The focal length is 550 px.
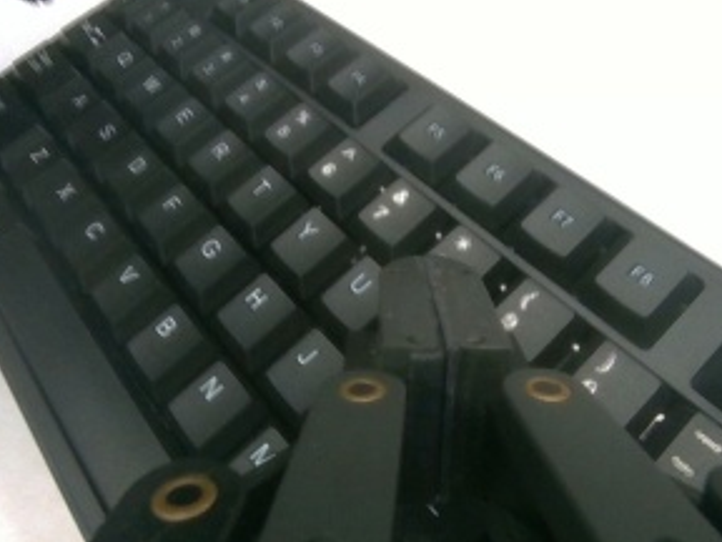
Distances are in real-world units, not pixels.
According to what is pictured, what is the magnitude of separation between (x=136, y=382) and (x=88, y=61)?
0.364ft

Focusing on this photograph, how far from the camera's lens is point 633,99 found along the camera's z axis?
154mm

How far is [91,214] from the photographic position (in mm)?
143

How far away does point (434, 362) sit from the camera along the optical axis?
0.242 ft

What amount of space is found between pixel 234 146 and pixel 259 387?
0.065m

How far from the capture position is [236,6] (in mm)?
170

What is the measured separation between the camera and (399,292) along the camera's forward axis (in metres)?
0.089

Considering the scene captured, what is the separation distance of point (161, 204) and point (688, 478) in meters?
0.126

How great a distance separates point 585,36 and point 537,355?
119 millimetres

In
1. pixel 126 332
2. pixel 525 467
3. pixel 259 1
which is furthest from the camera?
pixel 259 1

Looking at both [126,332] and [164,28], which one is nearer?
[126,332]

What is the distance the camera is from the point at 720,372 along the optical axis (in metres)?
0.095

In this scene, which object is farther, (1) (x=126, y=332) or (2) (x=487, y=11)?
(2) (x=487, y=11)

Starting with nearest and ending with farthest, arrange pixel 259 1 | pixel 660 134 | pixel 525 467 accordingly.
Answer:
pixel 525 467 < pixel 660 134 < pixel 259 1

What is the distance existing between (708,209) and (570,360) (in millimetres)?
66

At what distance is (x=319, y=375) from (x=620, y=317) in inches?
2.35

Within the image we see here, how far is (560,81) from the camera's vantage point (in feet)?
0.531

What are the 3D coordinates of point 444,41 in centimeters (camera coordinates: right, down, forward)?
(2.8, -7.6, 17.9)

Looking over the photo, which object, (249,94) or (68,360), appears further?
(249,94)

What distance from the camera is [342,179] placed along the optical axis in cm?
13.0

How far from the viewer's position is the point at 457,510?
8.0cm

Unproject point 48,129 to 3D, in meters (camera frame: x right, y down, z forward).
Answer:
(-0.095, -0.043, 0.166)

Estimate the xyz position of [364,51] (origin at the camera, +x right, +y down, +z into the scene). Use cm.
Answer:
(0.1, -6.2, 15.2)
